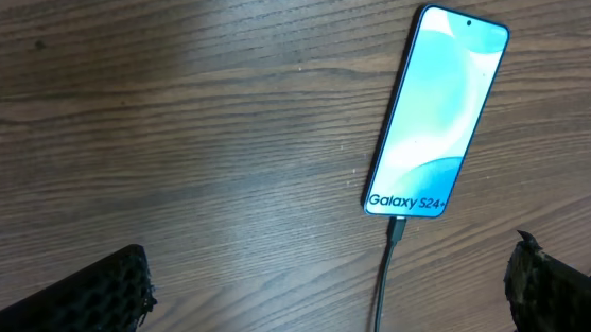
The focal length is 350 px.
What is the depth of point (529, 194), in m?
0.326
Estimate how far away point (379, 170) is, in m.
0.258
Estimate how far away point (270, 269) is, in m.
0.273
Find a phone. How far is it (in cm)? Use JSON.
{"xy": [457, 44], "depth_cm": 23.6}
